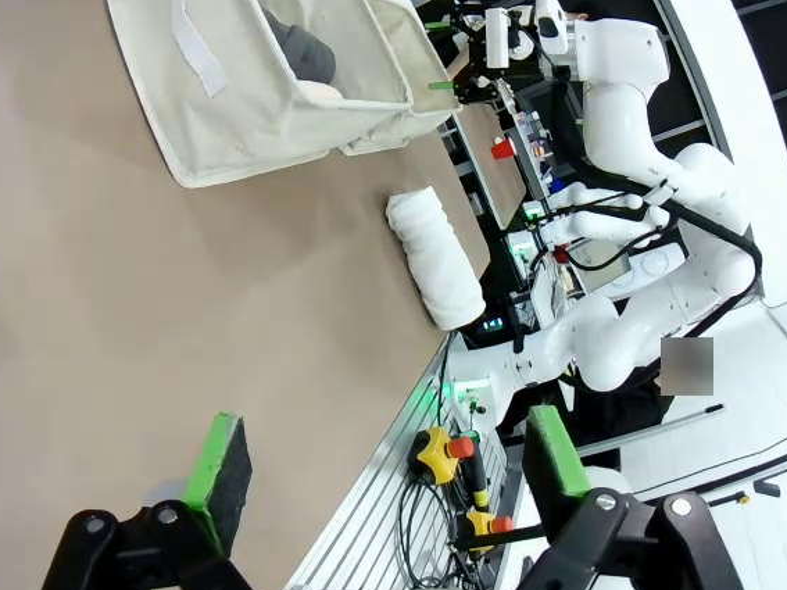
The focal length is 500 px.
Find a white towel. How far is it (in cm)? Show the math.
Pixel: (440, 265)
Endpoints: (407, 194), (465, 324)
Size in the image = sqrt((465 - 407)^2 + (324 - 194)^2) = 142 px
Real size: about 20.7 cm
Distance = focal length * real size / size in the image = 500 * 20.7 / 142 = 72.9 cm
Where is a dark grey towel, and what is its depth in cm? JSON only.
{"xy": [311, 60], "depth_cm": 52.3}
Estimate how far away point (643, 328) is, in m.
0.862
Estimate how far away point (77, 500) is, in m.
0.230
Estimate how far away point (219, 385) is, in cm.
36.0
